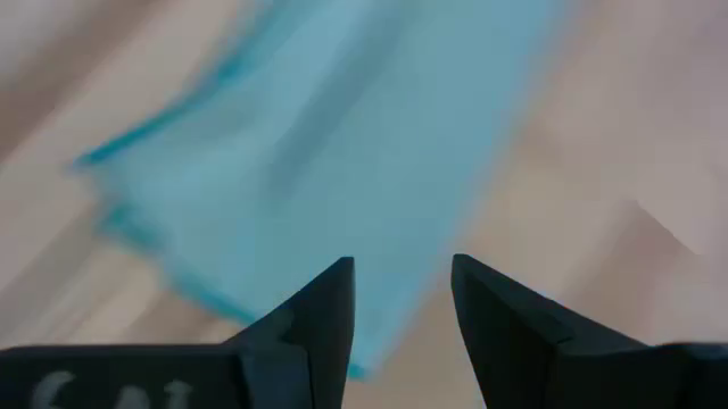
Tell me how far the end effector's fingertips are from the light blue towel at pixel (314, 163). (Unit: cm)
From the fingertips, the distance to the light blue towel comes to 10.2 cm.
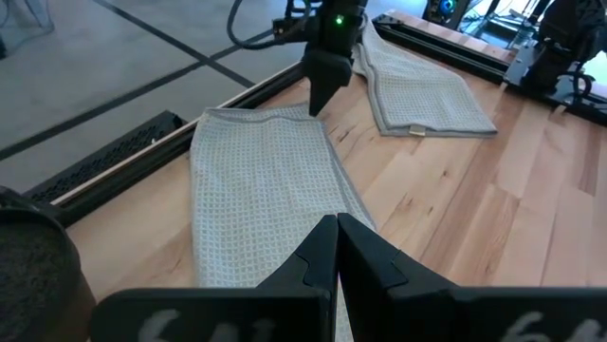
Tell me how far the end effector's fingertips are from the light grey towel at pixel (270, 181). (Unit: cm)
From the fingertips, the distance to the light grey towel at pixel (270, 181) comes to 29.8 cm.
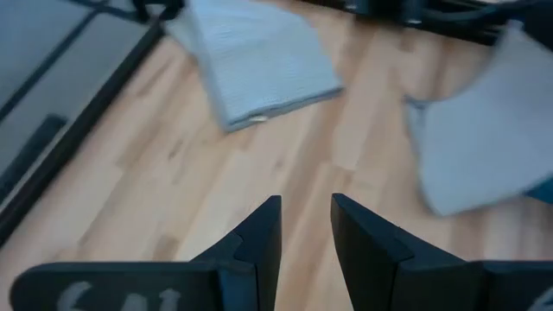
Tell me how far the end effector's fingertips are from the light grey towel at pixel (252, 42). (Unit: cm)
From the fingertips, the distance to the light grey towel at pixel (252, 42) comes to 44.1 cm.
